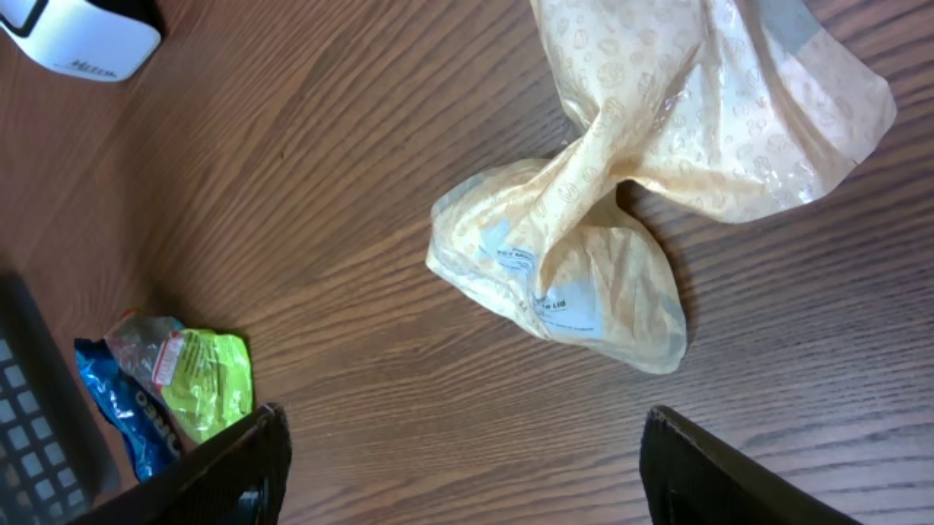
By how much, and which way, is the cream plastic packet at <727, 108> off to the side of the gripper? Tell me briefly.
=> Probably 9.0 centimetres to the right.
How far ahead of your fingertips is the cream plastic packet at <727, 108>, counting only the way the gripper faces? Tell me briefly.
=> Around 9.8 centimetres forward.
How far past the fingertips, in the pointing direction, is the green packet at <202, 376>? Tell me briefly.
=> 26.3 centimetres from the fingertips.
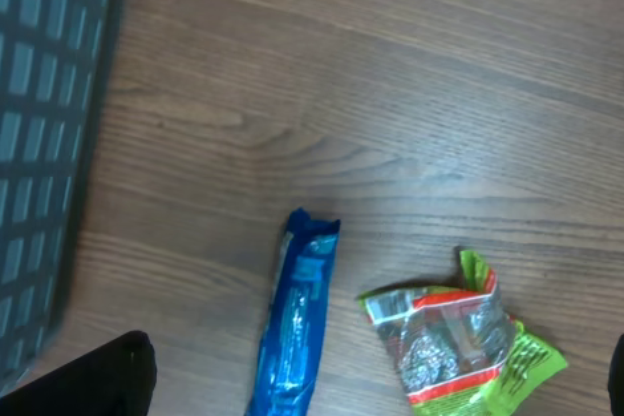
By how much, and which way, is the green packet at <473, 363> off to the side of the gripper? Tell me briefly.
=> Probably 7.5 centimetres to the right.
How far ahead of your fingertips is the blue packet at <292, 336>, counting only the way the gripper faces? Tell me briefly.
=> Around 17.6 centimetres forward.
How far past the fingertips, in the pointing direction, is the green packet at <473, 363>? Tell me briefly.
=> 17.2 centimetres from the fingertips.
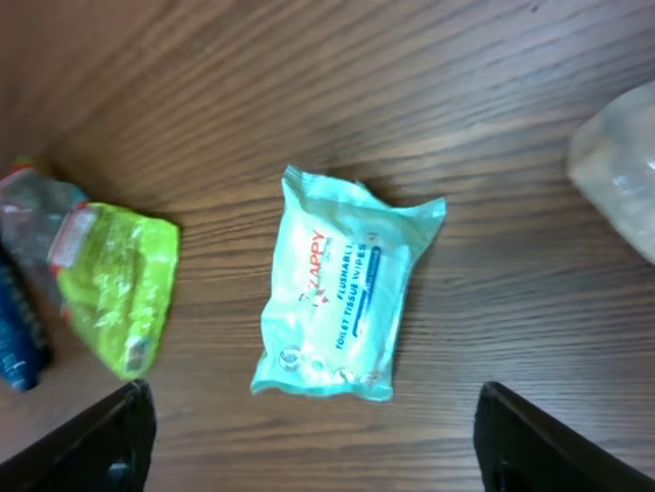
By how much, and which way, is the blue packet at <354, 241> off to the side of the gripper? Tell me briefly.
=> Probably 1.8 centimetres to the right.
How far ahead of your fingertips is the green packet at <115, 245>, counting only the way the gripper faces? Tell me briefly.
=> Around 21.2 centimetres forward.
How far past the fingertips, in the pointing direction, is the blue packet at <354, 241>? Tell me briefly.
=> 11.6 centimetres from the fingertips.
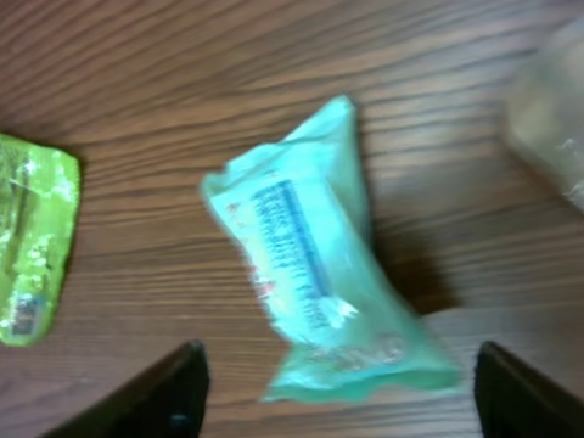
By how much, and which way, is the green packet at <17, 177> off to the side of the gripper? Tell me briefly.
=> Probably 18.9 centimetres to the left.
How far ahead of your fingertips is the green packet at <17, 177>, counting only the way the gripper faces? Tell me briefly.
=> Around 14.4 centimetres forward.
